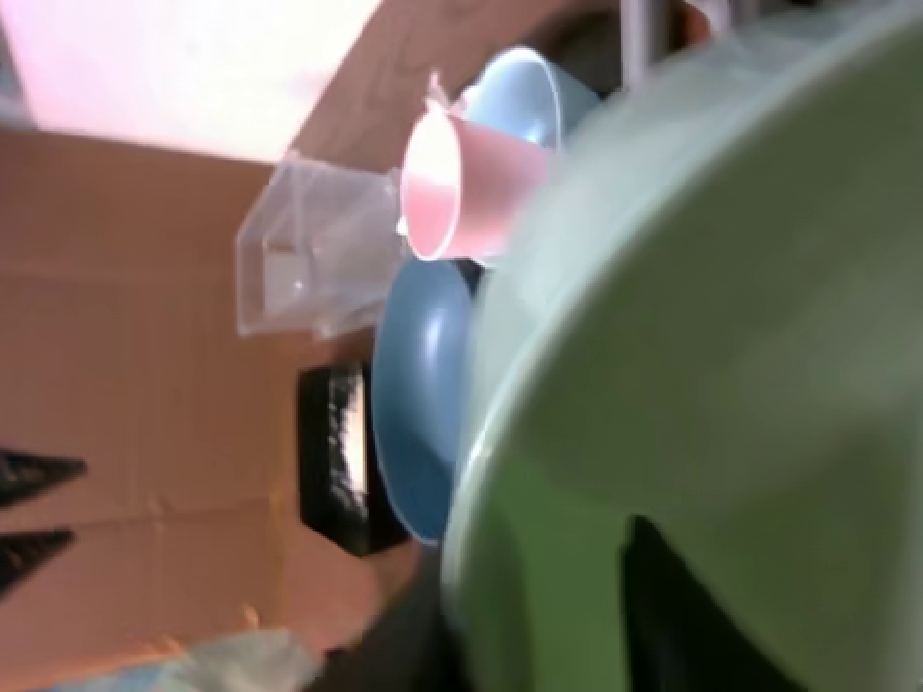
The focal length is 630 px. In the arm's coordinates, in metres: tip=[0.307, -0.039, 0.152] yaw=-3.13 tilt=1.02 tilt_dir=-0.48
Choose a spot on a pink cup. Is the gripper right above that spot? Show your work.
Pink cup: at (472, 170)
Where the gripper would land: (835, 496)
Gap right in the image ≈ -0.189 m
Gap up in the image ≈ 0.113 m
Image right, in the arm's axes = (cos(yaw), sin(yaw)) = (cos(-3.13), sin(-3.13)) = (-1.000, -0.012)
Image up, in the arm's axes = (-sin(yaw), cos(yaw)) = (0.012, -1.000)
Move = gap right × image right + gap up × image up = -0.189 × (-1.000, -0.012) + 0.113 × (0.012, -1.000) = (0.190, -0.111) m
Goal = tip + move = (0.307, -0.039) + (0.190, -0.111) = (0.497, -0.150) m
Length of the move = √(0.190² + (-0.111)²) = 0.220 m
Lined up (within 0.02 m)? 0.220 ≥ 0.02, so no
